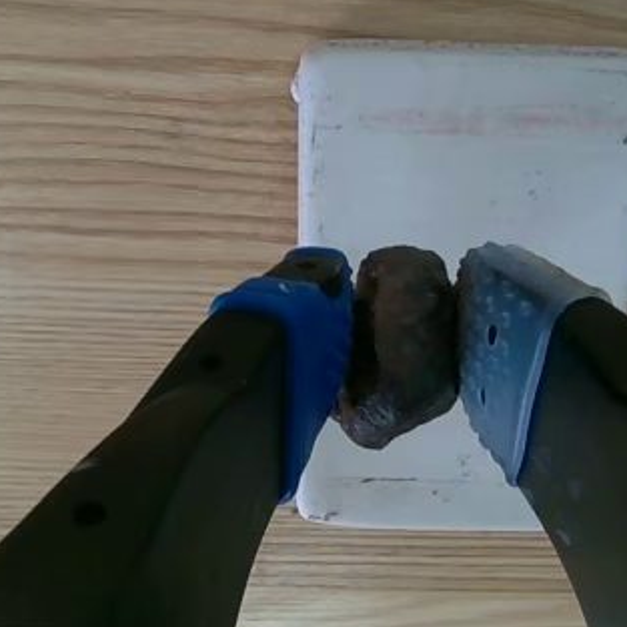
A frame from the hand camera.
> What's the distance to the brown mineral from the camera position in mm? Reply in plain English.
The brown mineral has a depth from the camera of 132 mm.
> Need depth of the streak plate from the camera. Give it in mm. Reply in plain English.
By my estimate, the streak plate is 132 mm from the camera.
> Hey, how wide's the brown mineral in mm? Reply in plain English.
From the image, the width of the brown mineral is estimated at 17 mm.
> The brown mineral — real length in mm? Reply in plain English.
From one end to the other, the brown mineral is roughly 34 mm.
